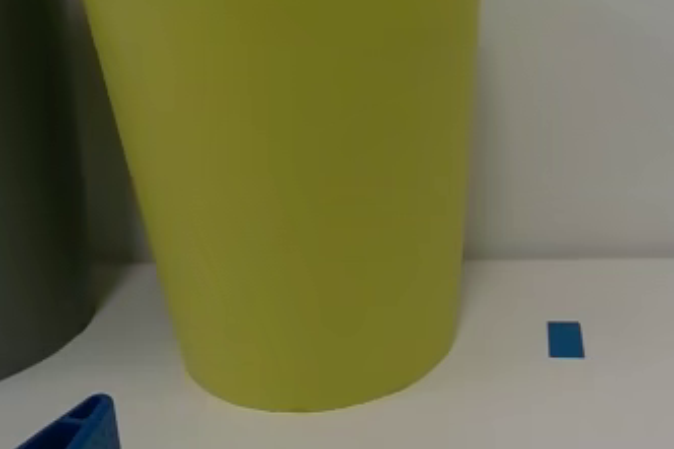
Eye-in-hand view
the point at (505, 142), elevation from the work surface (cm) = 8.2
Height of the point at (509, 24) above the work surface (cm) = 16.0
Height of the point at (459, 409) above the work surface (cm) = 0.0
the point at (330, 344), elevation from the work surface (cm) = 3.8
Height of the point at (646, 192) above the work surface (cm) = 4.4
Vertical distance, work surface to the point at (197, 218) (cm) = 10.5
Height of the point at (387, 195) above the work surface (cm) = 11.0
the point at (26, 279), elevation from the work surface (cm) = 5.2
